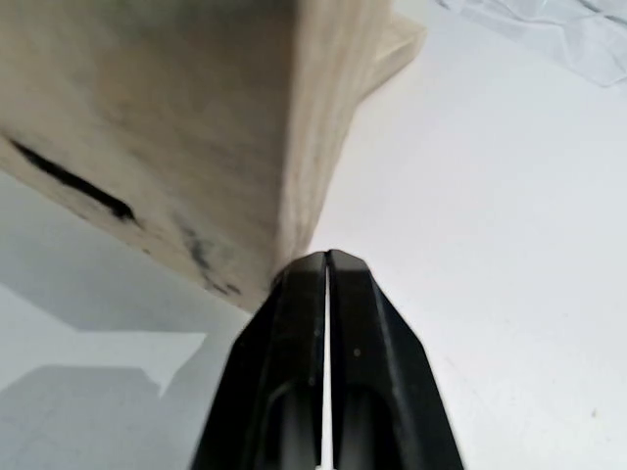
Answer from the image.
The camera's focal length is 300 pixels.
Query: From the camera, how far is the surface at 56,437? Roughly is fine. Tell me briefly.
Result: It's about 82 mm away.
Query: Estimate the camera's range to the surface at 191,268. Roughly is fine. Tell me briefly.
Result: About 111 mm from the camera.
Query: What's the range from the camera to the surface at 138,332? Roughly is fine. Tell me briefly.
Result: About 99 mm.
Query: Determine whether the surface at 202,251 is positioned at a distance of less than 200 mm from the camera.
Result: Yes.
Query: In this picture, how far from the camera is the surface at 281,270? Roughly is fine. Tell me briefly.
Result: Approximately 86 mm.
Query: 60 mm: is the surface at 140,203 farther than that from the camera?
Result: Yes.
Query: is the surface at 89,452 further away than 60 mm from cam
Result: Yes.
